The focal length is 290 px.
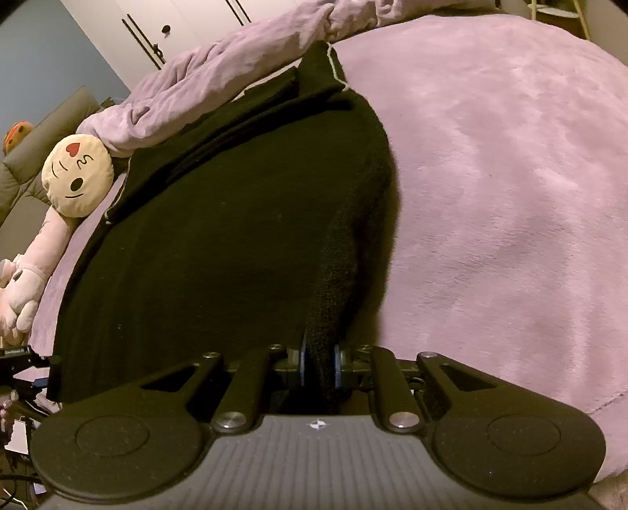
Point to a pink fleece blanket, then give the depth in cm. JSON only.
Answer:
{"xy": [510, 195], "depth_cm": 15.3}

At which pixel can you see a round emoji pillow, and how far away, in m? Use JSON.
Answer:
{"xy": [79, 176], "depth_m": 0.692}

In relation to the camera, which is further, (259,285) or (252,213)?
(252,213)

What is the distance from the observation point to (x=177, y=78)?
872 mm

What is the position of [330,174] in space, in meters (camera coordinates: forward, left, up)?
(0.227, -0.011, 0.075)

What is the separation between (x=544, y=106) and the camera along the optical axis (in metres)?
0.175

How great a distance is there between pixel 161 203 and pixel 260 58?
47.7cm

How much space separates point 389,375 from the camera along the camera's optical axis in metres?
0.078

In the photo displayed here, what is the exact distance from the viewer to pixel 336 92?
1.001 ft

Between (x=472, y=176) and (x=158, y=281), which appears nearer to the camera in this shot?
(x=472, y=176)

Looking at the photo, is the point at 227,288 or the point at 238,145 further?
the point at 238,145

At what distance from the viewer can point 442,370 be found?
77 millimetres

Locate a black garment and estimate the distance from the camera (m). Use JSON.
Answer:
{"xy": [220, 235], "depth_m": 0.239}

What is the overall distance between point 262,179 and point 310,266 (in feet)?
0.425

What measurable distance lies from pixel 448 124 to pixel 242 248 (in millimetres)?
200

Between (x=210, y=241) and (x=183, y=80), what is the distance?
2.428 feet

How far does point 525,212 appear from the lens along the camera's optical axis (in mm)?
142

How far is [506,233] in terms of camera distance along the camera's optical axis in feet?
0.469

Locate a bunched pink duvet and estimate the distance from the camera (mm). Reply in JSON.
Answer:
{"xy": [235, 59], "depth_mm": 579}

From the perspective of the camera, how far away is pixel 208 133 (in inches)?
15.65

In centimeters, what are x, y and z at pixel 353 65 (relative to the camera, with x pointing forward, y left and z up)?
(40.3, -6.1, 33.7)

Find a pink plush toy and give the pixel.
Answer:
(23, 283)
